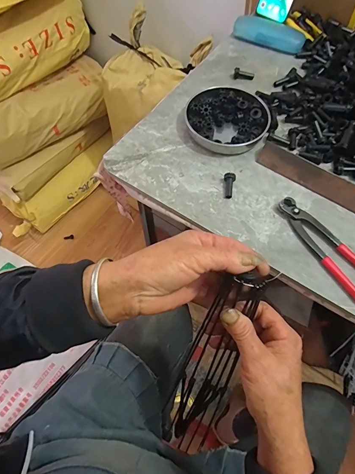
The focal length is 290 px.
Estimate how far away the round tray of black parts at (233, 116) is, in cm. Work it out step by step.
Edges: (185, 121), (271, 121)
True size ≈ 14.6 cm
Size in pixels = 271 − 185 = 86 px
Distance = focal length × true size ÷ size in pixels = 290 × 14.6 ÷ 86 = 49.2 cm
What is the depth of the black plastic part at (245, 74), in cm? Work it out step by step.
Edges: (233, 73), (254, 75)
True size ≈ 4.1 cm
Size in pixels = √((254 − 233)² + (75 − 73)²) = 21 px
Distance = focal length × true size ÷ size in pixels = 290 × 4.1 ÷ 21 = 56.6 cm
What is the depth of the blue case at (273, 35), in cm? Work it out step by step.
Edges: (234, 23), (304, 44)
True size ≈ 15.0 cm
Size in pixels = √((304 − 234)² + (44 − 23)²) = 73 px
Distance = focal length × true size ÷ size in pixels = 290 × 15.0 ÷ 73 = 59.6 cm
